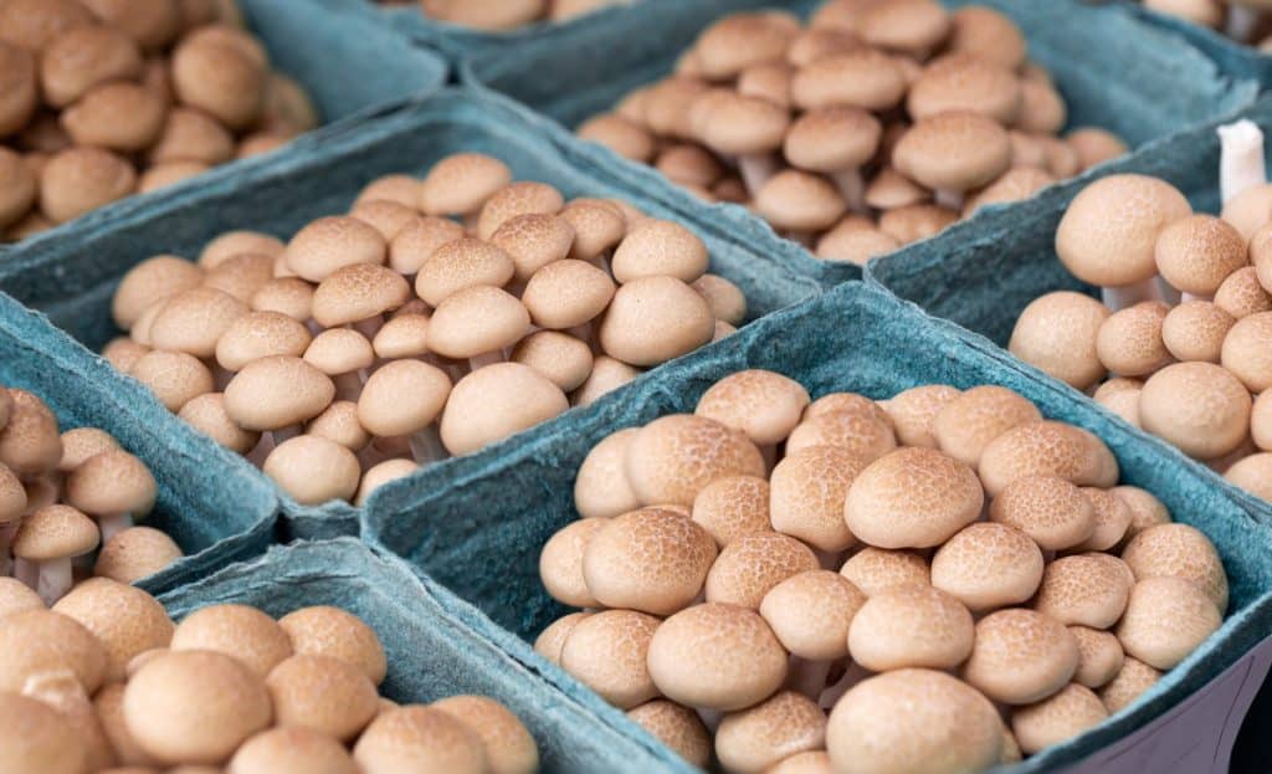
How broad is the speckled mushroom cap at pixel (644, 573)? Answer in cm.
2.1

between the cluster of mushrooms at pixel (414, 321) and the speckled mushroom cap at pixel (644, 573) which is further from camera
cluster of mushrooms

Measure longest side of the cluster of mushrooms at pixel (414, 321). Answer in cm.
11.3

what length is the tan mushroom cap at pixel (686, 459)
Answer in cm.
2.2

Length of the round mushroom cap at pixel (1047, 456)? Answer in cm.
2.2

